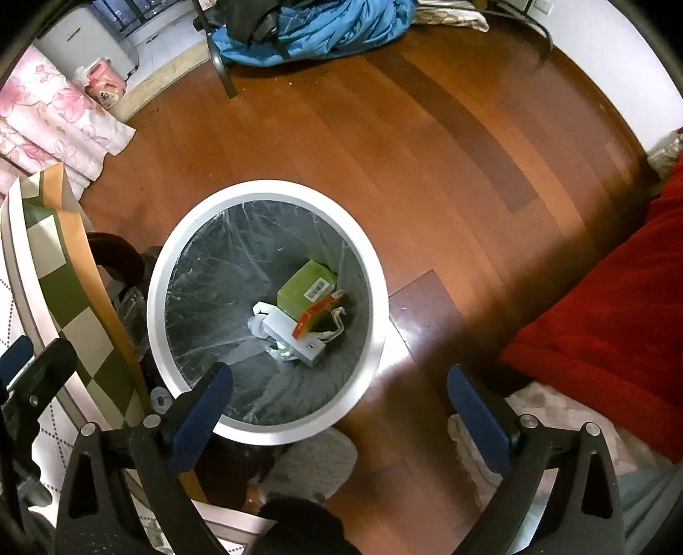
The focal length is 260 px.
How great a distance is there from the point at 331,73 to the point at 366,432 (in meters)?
0.88

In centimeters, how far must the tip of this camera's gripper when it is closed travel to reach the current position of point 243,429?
14.9

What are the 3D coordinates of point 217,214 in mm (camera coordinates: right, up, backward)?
(-126, 78, -245)

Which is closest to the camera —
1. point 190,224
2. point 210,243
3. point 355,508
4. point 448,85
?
point 190,224

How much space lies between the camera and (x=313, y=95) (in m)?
0.54

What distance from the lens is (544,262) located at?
459mm

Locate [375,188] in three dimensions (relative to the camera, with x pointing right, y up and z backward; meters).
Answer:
(0.073, 0.204, -0.502)

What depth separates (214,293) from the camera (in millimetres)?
321

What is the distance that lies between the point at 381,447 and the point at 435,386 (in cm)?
16.1

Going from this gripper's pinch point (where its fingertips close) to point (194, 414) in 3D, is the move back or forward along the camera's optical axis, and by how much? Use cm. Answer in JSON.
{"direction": "back", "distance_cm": 5.7}

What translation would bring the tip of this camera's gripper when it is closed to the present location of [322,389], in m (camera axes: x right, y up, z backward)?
(-0.018, -0.068, -0.135)

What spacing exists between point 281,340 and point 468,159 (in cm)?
54.7

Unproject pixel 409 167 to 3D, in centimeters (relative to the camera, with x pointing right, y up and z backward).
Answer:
(14.8, 26.0, -50.2)

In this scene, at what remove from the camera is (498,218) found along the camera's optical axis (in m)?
0.48

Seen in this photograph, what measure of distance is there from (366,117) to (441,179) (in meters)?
0.23

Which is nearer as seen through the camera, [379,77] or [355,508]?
[355,508]

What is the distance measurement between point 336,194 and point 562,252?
1.810 ft

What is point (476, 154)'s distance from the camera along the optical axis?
0.49 metres

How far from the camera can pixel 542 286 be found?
455 millimetres

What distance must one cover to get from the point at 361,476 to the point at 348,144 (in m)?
0.71

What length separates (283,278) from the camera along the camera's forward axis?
41.0cm

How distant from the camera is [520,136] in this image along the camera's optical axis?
19.41 inches

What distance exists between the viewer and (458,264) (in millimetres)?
474

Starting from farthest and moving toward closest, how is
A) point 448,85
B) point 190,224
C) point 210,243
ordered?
point 448,85, point 210,243, point 190,224

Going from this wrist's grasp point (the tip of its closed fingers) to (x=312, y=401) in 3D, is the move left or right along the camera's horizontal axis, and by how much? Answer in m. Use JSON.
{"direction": "left", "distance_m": 0.028}

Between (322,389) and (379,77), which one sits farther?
(379,77)

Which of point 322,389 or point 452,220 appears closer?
point 322,389
